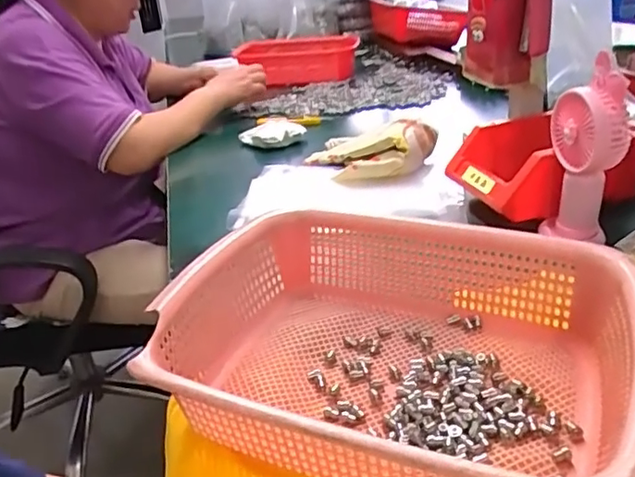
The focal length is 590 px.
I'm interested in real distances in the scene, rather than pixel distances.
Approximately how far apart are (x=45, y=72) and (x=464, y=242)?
28.95 inches

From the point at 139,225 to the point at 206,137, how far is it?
0.256 meters

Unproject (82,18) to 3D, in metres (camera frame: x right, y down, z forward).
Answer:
(-0.417, -0.392, 1.041)

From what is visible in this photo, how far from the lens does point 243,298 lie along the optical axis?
455mm

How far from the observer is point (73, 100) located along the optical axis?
86.9cm

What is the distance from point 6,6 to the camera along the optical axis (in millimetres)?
981

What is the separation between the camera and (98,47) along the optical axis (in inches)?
40.83

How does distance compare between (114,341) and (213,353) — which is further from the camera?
(114,341)

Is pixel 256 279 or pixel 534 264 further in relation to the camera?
pixel 256 279

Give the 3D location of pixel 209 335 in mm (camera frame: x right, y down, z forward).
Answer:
(-77, 70, 421)

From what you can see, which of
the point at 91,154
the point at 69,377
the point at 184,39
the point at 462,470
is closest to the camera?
the point at 462,470

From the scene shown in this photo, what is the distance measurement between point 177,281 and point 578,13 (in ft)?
2.276

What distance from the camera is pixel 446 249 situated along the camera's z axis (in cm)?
45.3

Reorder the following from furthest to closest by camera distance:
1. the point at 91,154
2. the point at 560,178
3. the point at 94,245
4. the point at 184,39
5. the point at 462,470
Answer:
1. the point at 184,39
2. the point at 94,245
3. the point at 91,154
4. the point at 560,178
5. the point at 462,470

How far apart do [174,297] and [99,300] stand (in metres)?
0.707

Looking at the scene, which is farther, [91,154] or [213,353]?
[91,154]

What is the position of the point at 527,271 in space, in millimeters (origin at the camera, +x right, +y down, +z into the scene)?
(153, 24, 429)

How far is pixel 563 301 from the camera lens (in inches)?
16.56

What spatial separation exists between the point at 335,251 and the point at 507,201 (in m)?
0.200

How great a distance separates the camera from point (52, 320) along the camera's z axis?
1.079 metres

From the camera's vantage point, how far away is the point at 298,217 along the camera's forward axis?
1.595 ft

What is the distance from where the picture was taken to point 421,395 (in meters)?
0.388

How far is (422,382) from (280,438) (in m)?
0.122
